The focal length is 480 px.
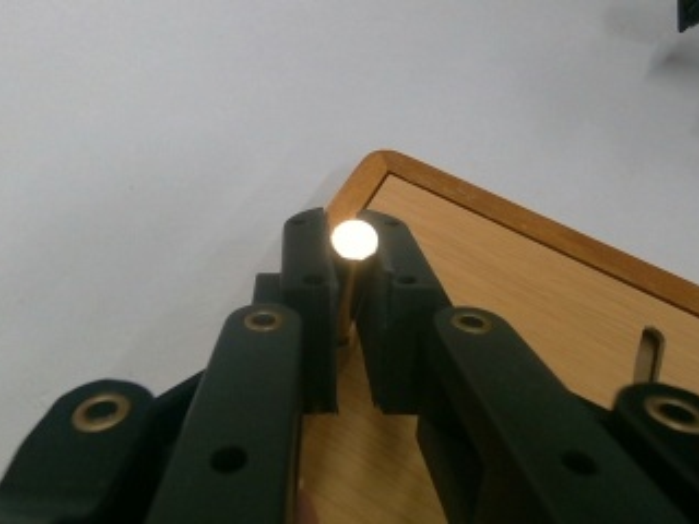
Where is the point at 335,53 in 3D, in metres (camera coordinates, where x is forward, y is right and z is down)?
(0.200, -0.006, -0.088)

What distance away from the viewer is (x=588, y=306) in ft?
0.410

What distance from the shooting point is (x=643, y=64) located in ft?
0.723

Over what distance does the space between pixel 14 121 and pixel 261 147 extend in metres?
0.089

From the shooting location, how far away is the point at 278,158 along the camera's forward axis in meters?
0.165

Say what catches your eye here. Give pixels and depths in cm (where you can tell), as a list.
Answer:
- thin brass pin (352, 241)
- wooden board (542, 295): 12.5 cm

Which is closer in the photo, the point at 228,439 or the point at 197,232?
the point at 228,439

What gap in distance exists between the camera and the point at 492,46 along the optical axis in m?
0.214

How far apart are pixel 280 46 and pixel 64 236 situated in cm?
11.8

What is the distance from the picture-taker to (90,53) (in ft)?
0.596

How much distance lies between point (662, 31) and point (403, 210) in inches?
7.80

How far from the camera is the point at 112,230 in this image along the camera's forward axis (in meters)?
0.141

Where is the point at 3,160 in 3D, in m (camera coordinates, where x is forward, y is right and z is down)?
(0.149, -0.117, -0.034)

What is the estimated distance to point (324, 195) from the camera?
0.159m

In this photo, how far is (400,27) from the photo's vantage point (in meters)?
0.214

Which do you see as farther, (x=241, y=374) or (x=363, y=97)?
(x=363, y=97)

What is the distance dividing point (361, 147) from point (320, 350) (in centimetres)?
10.8

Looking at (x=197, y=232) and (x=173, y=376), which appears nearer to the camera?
(x=173, y=376)
